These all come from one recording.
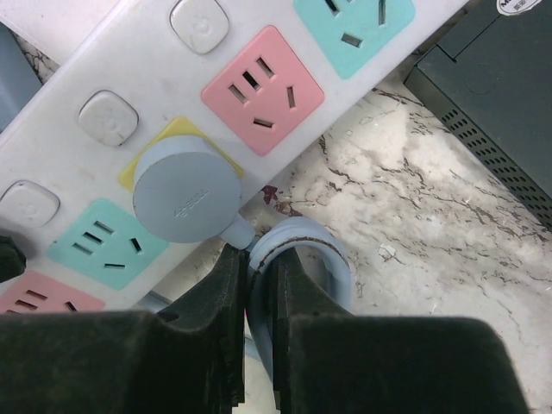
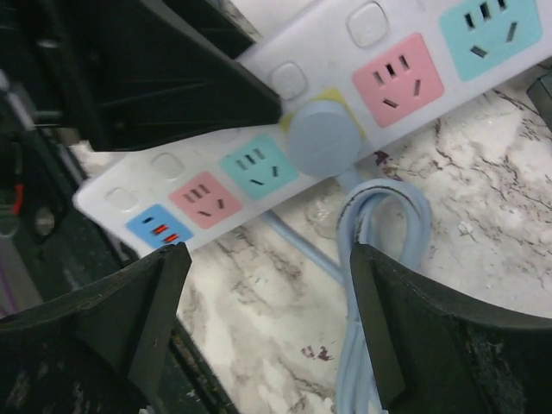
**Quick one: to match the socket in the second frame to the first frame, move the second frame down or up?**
Up.

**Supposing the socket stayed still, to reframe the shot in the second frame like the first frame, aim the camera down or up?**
Down.

